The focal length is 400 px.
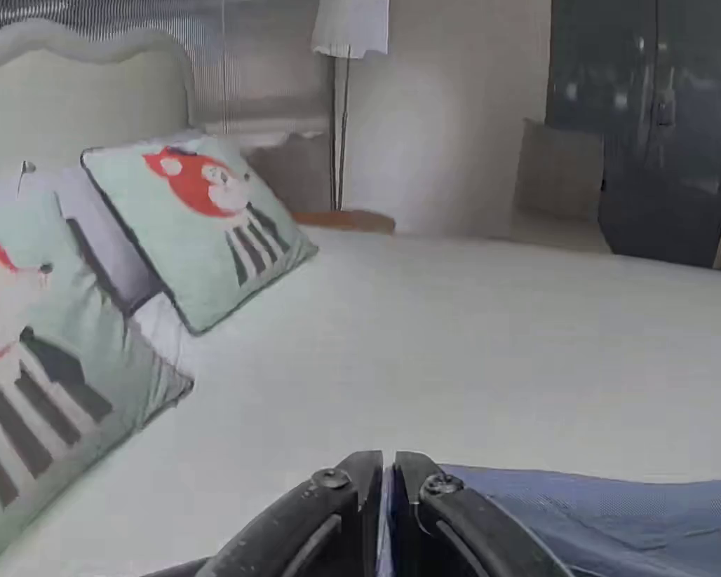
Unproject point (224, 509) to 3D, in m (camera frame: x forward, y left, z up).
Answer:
(0.344, 0.138, -0.217)

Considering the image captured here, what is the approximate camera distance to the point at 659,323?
2.055 feet

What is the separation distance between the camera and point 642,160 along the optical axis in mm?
2063

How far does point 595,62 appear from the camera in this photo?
75.19 inches

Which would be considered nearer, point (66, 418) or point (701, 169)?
point (66, 418)

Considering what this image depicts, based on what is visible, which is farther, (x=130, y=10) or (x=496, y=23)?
(x=496, y=23)

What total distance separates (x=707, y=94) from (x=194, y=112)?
2.920 metres

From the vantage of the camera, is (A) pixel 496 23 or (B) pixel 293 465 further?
(A) pixel 496 23

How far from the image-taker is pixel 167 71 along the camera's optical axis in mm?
1024

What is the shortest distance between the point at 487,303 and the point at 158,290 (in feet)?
2.171

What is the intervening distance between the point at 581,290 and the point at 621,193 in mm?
1984

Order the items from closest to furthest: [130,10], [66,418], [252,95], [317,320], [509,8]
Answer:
1. [66,418]
2. [317,320]
3. [130,10]
4. [252,95]
5. [509,8]

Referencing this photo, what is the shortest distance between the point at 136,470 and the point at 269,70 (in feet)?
5.958

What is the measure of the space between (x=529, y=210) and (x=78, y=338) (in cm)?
164.2

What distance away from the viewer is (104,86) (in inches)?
32.17

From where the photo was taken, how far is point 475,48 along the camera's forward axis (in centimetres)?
208.8

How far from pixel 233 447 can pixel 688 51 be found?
10.001ft

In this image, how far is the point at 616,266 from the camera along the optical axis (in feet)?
2.919

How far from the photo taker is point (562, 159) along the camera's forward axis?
150.1 centimetres

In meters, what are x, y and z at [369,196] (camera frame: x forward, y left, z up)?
(2.606, -0.053, 0.611)

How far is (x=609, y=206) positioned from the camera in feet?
7.373

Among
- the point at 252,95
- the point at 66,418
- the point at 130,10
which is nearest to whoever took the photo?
the point at 66,418

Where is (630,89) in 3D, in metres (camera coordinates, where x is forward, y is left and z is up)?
(1.903, -1.662, 1.267)
